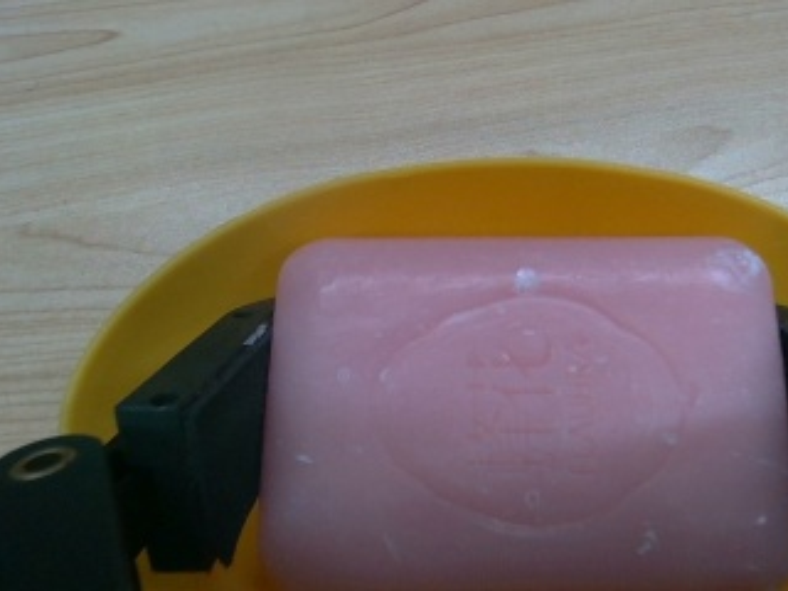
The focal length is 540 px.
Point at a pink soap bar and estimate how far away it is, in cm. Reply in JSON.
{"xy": [525, 432], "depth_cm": 7.0}
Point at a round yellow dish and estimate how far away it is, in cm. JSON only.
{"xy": [483, 198], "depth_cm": 8.3}
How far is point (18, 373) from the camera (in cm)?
12.9
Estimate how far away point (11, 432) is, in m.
0.125
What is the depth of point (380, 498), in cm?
6.9
